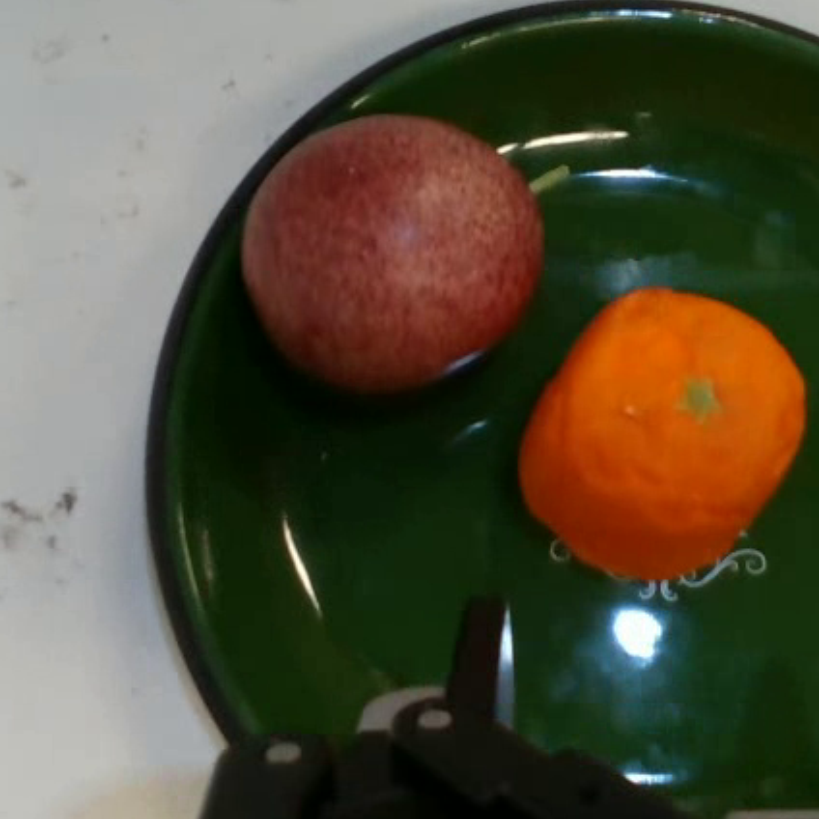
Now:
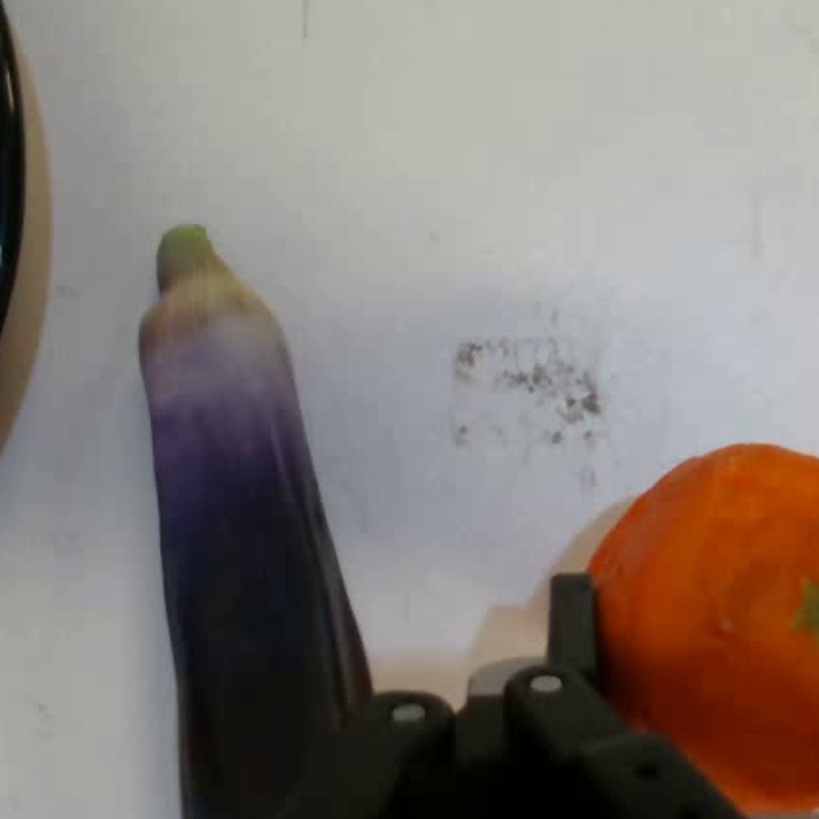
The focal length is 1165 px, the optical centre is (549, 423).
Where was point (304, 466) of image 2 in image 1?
out of view
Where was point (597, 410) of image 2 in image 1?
out of view
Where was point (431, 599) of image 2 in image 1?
out of view
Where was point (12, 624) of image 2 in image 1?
out of view
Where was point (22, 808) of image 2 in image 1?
out of view
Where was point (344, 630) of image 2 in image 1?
out of view
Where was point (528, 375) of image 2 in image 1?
out of view
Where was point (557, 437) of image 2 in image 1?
out of view
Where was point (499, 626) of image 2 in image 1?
out of view
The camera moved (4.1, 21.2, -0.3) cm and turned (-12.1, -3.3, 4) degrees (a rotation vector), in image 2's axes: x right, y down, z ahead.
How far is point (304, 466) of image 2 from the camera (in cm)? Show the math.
In image 1: out of view, so can't triangulate
Depth ≈ 24.6 cm
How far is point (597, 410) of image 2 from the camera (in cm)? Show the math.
In image 1: out of view, so can't triangulate
Depth ≈ 27.0 cm
